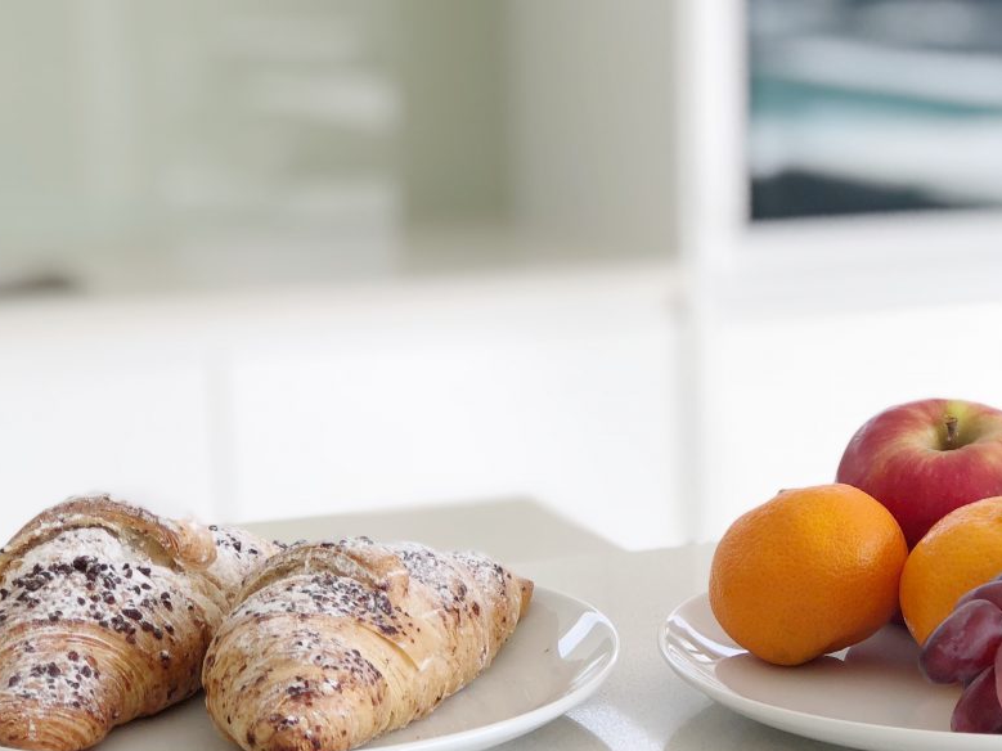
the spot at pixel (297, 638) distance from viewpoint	91.7 cm
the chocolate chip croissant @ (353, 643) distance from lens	92.8 cm
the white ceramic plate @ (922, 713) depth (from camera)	98.9 cm
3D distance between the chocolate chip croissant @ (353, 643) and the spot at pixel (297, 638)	2.1 cm
